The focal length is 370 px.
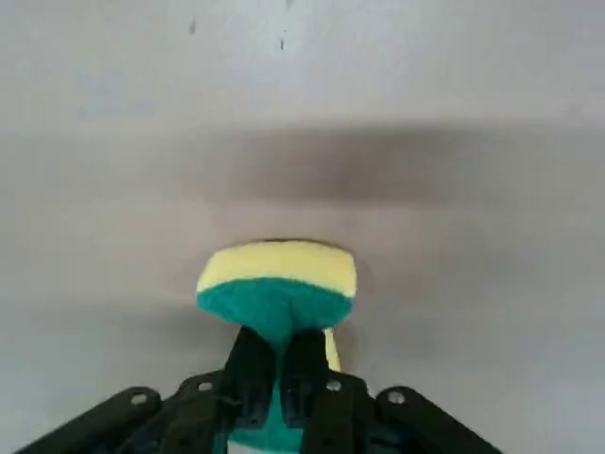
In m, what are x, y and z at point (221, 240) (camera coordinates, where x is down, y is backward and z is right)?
(0.004, -0.168, -0.038)

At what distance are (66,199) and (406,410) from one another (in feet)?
0.552

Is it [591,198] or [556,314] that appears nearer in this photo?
[591,198]

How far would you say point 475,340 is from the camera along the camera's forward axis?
172 millimetres

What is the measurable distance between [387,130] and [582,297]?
0.113 meters

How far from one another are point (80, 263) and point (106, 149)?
0.063 metres

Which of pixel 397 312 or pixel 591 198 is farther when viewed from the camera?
pixel 397 312

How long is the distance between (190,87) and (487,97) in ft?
0.369

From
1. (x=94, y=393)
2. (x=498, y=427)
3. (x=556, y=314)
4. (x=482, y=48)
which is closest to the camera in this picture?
(x=482, y=48)

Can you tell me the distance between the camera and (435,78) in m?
0.132

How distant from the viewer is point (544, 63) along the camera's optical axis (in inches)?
4.97

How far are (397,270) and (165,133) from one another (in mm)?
115

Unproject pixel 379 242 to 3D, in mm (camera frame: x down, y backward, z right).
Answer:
(5, -159, 32)

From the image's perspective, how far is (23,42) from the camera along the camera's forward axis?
0.145m

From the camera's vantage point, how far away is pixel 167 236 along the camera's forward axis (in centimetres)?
17.0

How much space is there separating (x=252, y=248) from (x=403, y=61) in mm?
94

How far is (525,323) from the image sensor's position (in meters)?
0.166

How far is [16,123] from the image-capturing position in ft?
0.518

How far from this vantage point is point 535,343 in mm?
169

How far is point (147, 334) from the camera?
195 millimetres

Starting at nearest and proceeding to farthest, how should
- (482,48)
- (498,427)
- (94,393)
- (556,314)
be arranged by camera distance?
(482,48), (556,314), (498,427), (94,393)

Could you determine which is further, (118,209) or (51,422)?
(51,422)

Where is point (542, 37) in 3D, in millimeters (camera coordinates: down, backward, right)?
(-66, -123, 81)
